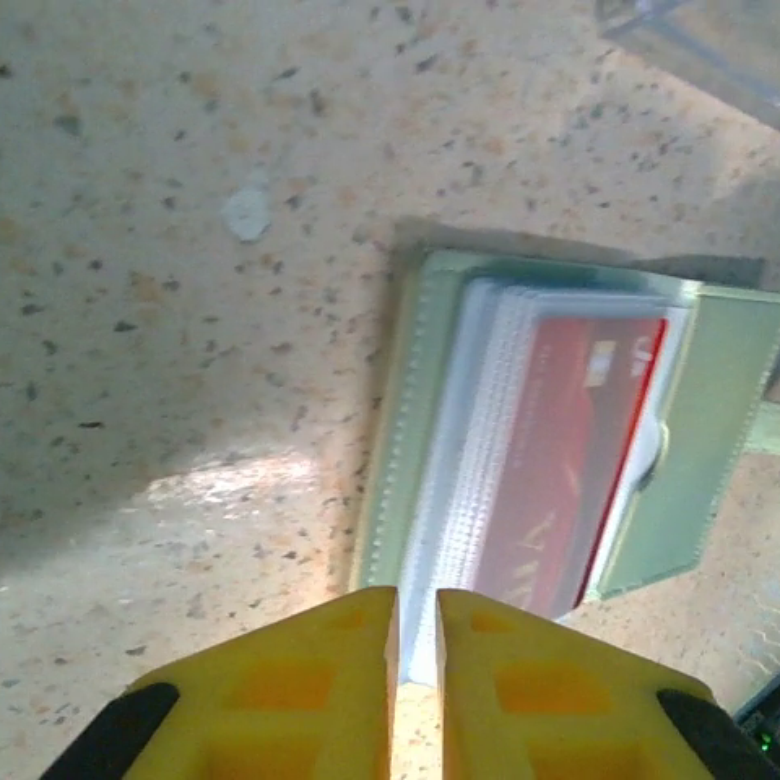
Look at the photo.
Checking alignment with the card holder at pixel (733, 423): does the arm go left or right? right
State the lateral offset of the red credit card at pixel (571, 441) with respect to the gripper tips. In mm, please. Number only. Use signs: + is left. -36
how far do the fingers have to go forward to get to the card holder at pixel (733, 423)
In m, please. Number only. 0.121
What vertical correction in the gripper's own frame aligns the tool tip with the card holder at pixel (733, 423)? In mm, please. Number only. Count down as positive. 36
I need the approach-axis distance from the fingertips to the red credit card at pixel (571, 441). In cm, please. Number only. 6.1
